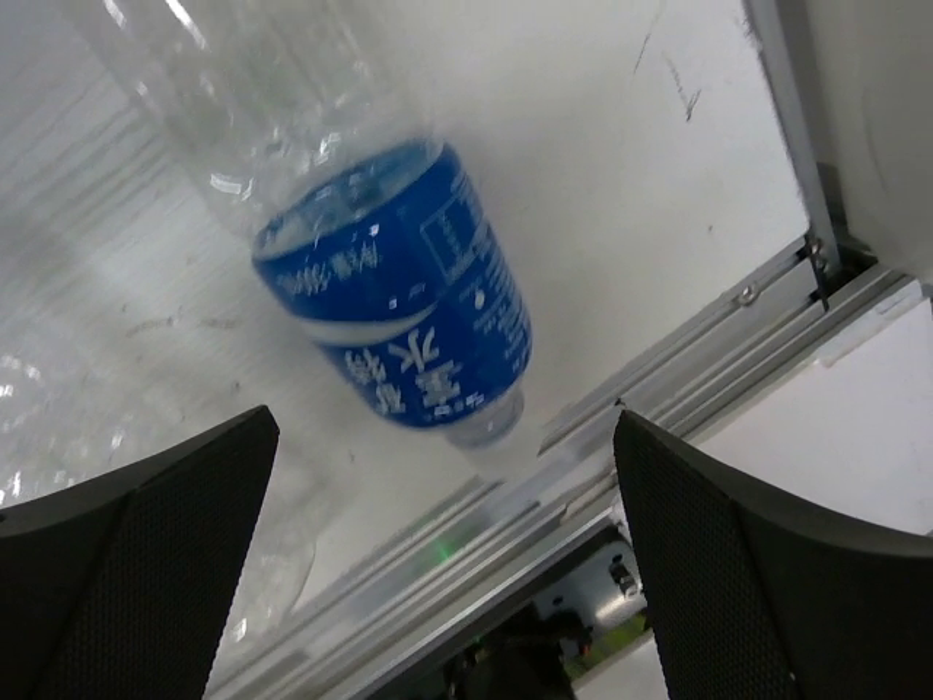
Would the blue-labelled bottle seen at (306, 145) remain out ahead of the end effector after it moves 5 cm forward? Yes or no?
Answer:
Yes
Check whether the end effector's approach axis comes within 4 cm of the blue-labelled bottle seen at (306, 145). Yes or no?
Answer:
No
